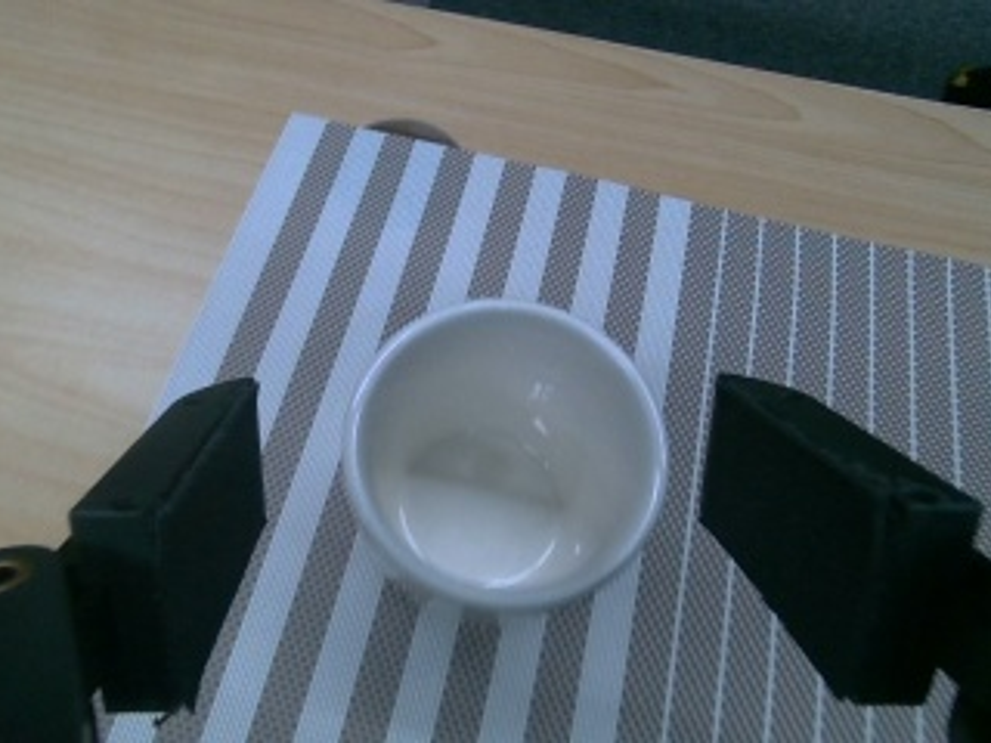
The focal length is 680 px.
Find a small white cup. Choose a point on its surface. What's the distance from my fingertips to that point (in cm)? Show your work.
Where the fingertips would meet: at (479, 410), depth ≈ 11.2 cm
Small white cup: at (506, 450), depth ≈ 18.5 cm
Ahead = object depth - fingertip depth = 18.5 - 11.2 = 7.3 cm
Right of the fingertips ≈ 1.3 cm
Down from the fingertips ≈ 1.5 cm
Distance = sqrt(ahead^2 + right^2 + down^2) = sqrt(7.3^2 + 1.3^2 + 1.5^2) = 7.6 cm
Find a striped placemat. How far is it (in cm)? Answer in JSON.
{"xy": [778, 295], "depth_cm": 22.6}
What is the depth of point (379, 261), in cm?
22.9
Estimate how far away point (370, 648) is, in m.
0.180
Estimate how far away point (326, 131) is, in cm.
25.1
